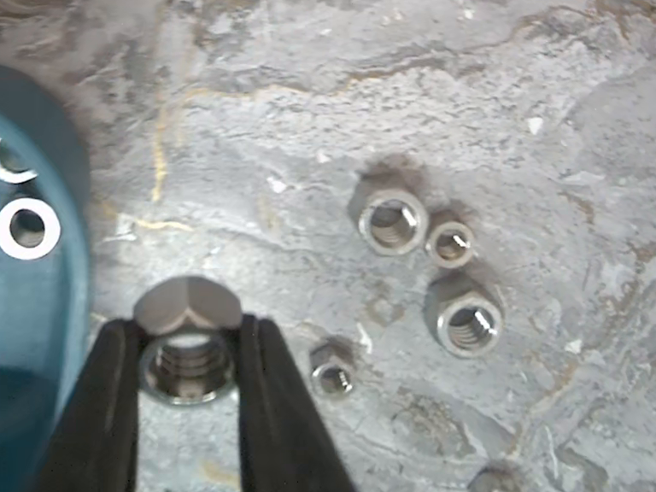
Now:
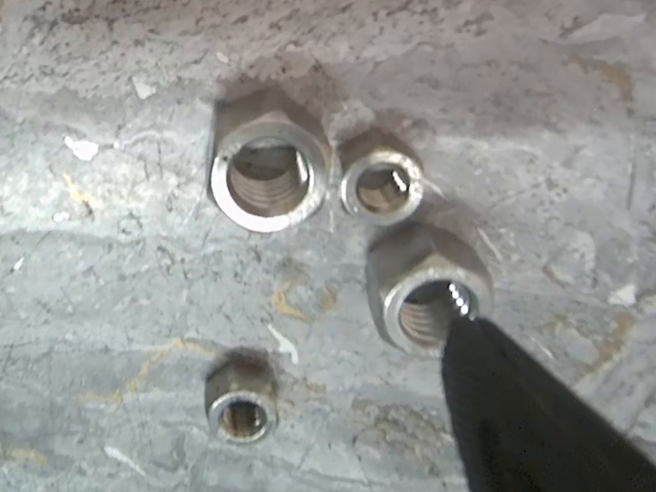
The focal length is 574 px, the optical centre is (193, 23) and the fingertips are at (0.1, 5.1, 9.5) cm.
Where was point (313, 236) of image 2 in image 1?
[398, 269]
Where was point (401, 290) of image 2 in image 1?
[452, 309]
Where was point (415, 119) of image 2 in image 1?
[471, 208]
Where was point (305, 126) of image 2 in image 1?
[417, 199]
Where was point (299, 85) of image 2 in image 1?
[411, 175]
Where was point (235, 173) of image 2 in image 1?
[371, 218]
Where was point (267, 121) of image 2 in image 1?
[396, 191]
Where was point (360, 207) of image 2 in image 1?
[436, 254]
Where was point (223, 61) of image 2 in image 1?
[371, 151]
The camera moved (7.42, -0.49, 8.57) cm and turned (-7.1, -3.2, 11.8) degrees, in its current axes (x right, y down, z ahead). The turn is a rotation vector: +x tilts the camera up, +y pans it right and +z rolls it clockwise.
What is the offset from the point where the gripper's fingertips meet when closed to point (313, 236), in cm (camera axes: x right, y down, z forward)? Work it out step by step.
Match in image 1: (398, 269)
Lens distortion: small
Without the rotation = (398, 269) rotated by (7.1, 3.2, -11.8) degrees = (464, 145)
Disparity in x = 464 - 313 = 151 px
Pixels from centre = 464 - 193 = 271 px
Depth = (focal length · move right - pixels from centre · move ahead) / disparity = (574 · 7.42 - 271 · 8.57) / 151 = (4259.08 - 2322.47) / 151 = 1936.61 / 151 = 12.8 cm
Right of the camera ≈ 2.7 cm
Down from the camera ≈ 4.4 cm
Offset = (right, down, depth) - fingertips = (2.7, 4.4, 12.8) - (0.1, 5.1, 9.5) = (2.6, -0.7, 3.3) cm
Would closing now pinch that exact spot? no
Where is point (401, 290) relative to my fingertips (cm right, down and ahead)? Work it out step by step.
Match in image 1: (452, 309)
Lens distortion: small
Without the rotation = (452, 309) rotated by (7.1, 3.2, -11.8) degrees = (524, 172)
Disparity in x = 524 - 401 = 123 px
Pixels from centre = 524 - 193 = 331 px
Depth = (focal length · move right - pixels from centre · move ahead) / disparity = (574 · 7.42 - 331 · 8.57) / 123 = (4259.08 - 2836.67) / 123 = 1422.41 / 123 = 11.6 cm
Right of the camera ≈ 4.2 cm
Down from the camera ≈ 5.0 cm
Offset = (right, down, depth) - fingertips = (4.2, 5.0, 11.6) - (0.1, 5.1, 9.5) = (4.1, -0.1, 2.1) cm
Would closing now pinch that exact spot? no
